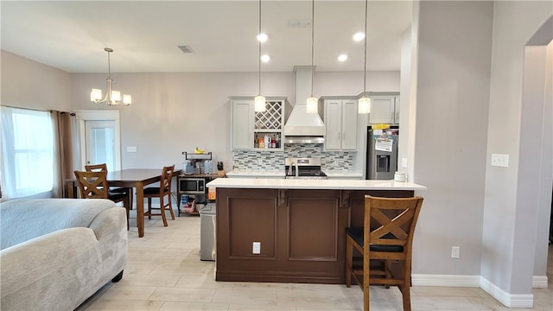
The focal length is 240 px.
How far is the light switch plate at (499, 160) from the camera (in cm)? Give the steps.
Edges: (490, 160), (509, 160)
Actual size ≈ 16.6 cm
Size in the image = 509 - 490 = 19 px
Distance from the camera = focal length · actual size / size in the image = 240 · 16.6 / 19 = 209.7 cm
